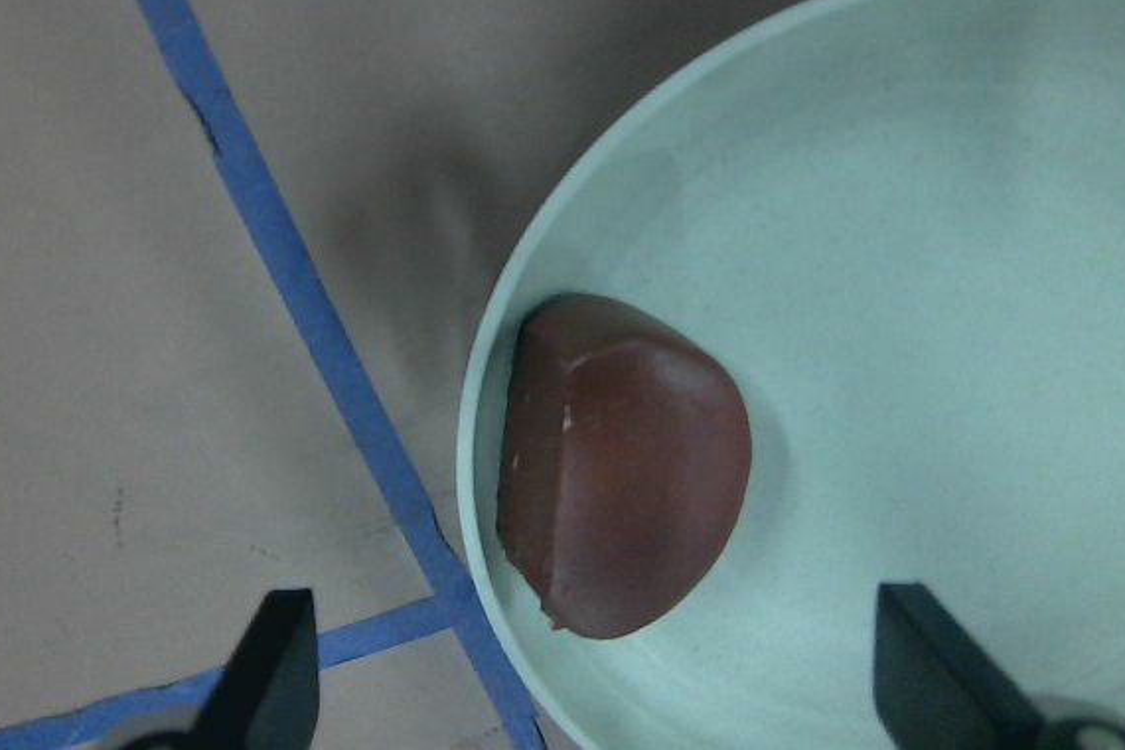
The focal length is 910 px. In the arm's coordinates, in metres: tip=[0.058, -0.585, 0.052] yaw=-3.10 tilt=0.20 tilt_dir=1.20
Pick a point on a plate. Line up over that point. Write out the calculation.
Plate: at (879, 202)
Going straight down, the gripper lands at: (589, 587)
Error right in the image ≈ 0.058 m
Error up in the image ≈ 0.063 m
Image right, in the arm's axes = (cos(yaw), sin(yaw)) = (cos(-3.10), sin(-3.10)) = (-0.999, -0.042)
Image up, in the arm's axes = (-sin(yaw), cos(yaw)) = (0.042, -0.999)
Move = error right * image right + error up * image up = 0.058 * (-0.999, -0.042) + 0.063 * (0.042, -0.999) = (-0.055, -0.065) m
Target = tip + move = (0.058, -0.585) + (-0.055, -0.065) = (0.003, -0.650) m
Length of the move = sqrt((-0.055)^2 + (-0.065)^2) = 0.085 m
Lined up before moving (within 0.02 m)? 0.085 >= 0.02, so no
